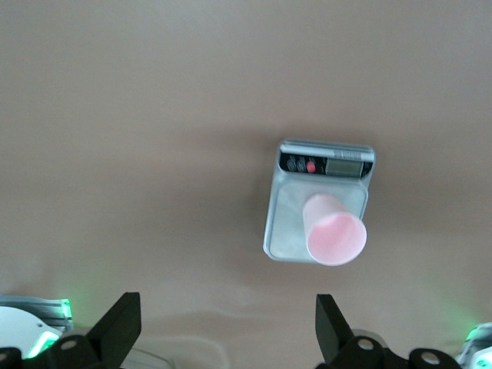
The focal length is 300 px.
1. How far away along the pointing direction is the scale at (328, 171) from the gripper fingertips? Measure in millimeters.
286 millimeters
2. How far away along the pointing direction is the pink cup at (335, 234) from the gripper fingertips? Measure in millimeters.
215 millimeters
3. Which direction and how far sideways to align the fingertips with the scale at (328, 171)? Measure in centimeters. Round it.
13 centimeters to the right
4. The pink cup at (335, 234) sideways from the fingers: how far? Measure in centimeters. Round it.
12 centimeters to the right
